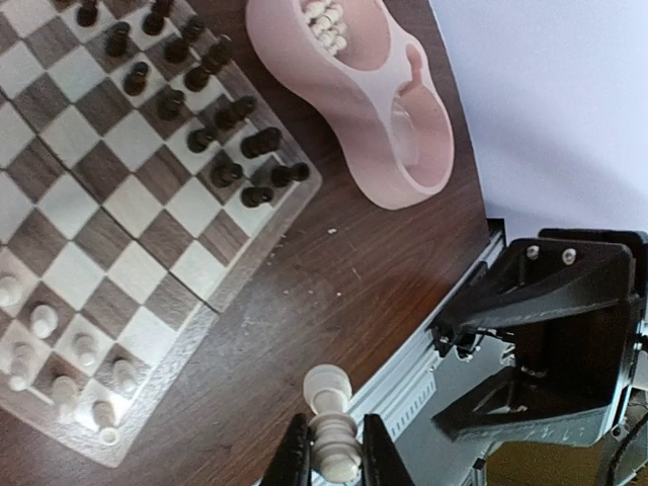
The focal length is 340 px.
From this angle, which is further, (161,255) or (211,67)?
(161,255)

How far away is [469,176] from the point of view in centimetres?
53.8

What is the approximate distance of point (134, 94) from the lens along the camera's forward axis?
0.18 m

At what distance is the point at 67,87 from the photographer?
0.15 metres

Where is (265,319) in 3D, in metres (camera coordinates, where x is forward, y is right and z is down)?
(0.286, -0.058, 0.057)

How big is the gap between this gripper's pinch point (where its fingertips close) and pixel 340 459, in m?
0.02

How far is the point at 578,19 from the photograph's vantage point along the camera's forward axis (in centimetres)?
35.8

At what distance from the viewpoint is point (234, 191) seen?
234 mm

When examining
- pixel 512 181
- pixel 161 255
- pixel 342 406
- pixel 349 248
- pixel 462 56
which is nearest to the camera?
pixel 342 406

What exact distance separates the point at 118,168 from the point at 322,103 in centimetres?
19.6

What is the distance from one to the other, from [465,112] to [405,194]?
1.141 ft

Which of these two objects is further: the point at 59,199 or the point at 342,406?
the point at 59,199

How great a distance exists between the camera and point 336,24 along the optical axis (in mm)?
306

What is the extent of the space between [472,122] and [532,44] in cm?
19.1

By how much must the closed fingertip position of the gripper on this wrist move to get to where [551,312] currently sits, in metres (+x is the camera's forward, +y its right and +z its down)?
(0.012, 0.077, -0.032)

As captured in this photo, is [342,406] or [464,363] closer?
[342,406]

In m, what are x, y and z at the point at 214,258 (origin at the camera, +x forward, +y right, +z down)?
(0.226, -0.082, 0.004)

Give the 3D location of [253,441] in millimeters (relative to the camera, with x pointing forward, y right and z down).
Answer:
(279, -74, 175)

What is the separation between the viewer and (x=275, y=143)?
214 mm

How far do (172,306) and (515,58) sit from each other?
2.035 ft

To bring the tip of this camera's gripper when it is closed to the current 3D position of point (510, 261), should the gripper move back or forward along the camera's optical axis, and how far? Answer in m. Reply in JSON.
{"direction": "forward", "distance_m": 0.047}

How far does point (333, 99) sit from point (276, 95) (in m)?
0.05

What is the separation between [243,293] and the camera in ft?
0.89

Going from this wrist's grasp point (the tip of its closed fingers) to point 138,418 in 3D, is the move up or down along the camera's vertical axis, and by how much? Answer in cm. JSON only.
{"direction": "down", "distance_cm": 6.0}

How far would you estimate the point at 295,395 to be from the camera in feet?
1.02

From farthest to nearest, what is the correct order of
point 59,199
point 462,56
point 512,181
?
point 512,181, point 462,56, point 59,199

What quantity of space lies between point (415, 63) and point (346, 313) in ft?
0.97
